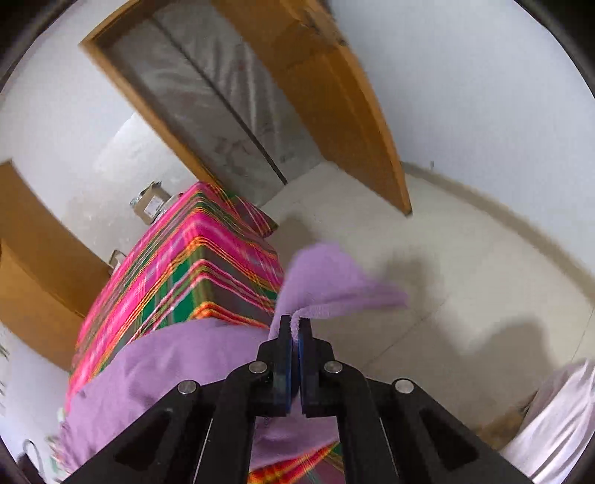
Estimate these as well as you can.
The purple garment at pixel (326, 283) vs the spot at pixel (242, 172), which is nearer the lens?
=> It's the purple garment at pixel (326, 283).
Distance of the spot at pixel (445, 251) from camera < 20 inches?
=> Nope.
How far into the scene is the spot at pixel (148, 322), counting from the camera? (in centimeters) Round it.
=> The depth is 25 centimeters.
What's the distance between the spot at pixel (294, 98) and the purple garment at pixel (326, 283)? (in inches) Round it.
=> Somewhere around 62 inches.
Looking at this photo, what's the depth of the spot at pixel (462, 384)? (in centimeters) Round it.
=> Approximately 51 centimeters.
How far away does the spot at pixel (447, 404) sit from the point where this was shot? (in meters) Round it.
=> Estimated at 0.50 meters.
